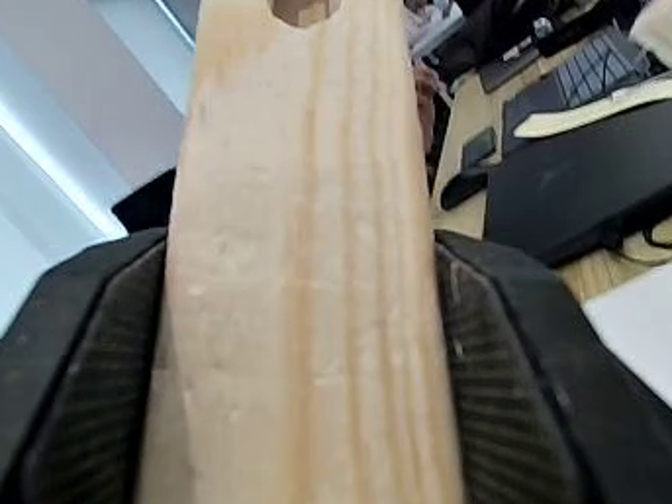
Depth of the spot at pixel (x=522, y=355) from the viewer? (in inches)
2.5 in.

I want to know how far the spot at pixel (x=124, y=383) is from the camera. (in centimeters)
7.0 cm.

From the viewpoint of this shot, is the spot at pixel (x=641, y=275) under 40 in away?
Yep.

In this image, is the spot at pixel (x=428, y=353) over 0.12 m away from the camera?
Nope.

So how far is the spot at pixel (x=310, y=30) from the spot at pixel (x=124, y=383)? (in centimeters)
6.6 cm.

